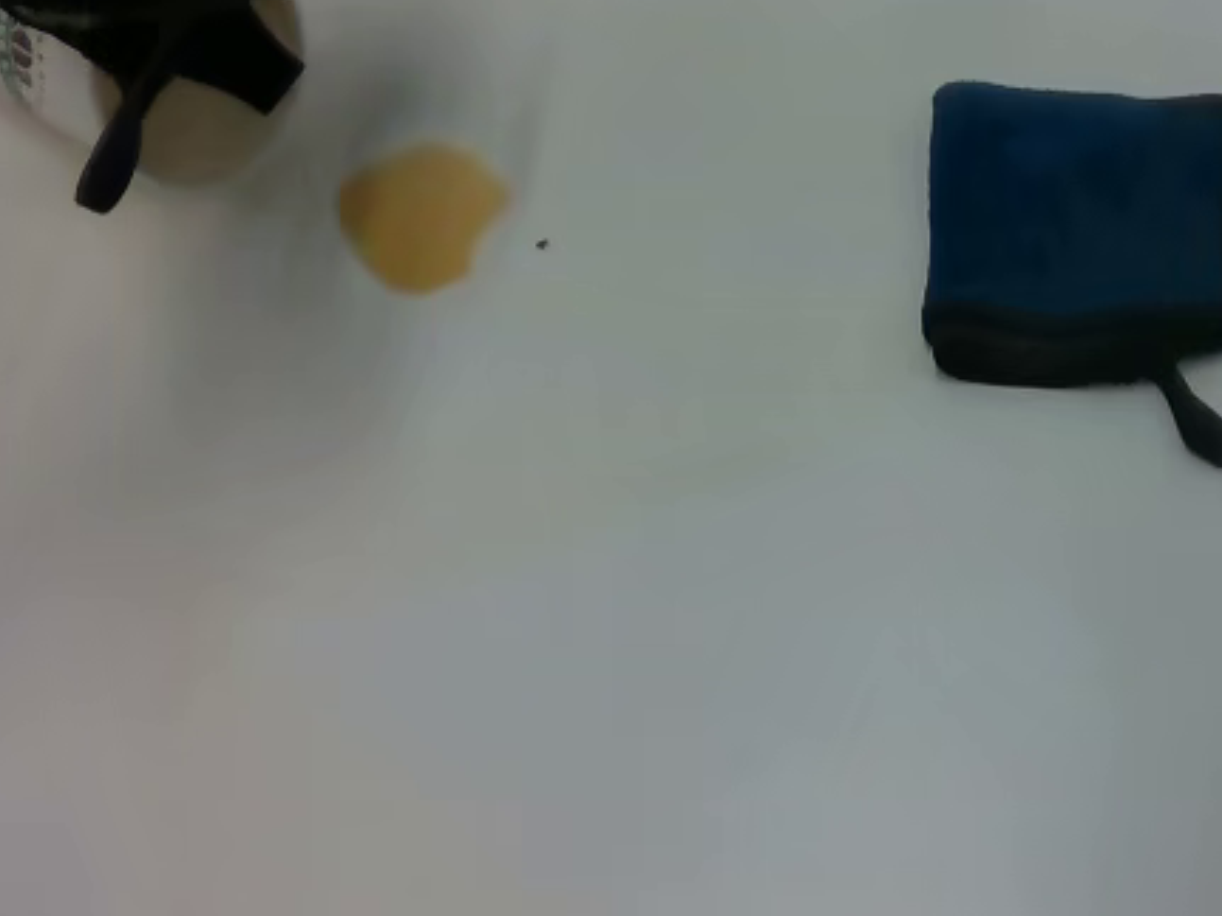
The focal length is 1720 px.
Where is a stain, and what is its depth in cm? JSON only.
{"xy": [421, 208], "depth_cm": 61.6}
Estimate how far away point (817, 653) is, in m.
0.514
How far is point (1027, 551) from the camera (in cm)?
52.9
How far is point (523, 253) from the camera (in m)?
0.602
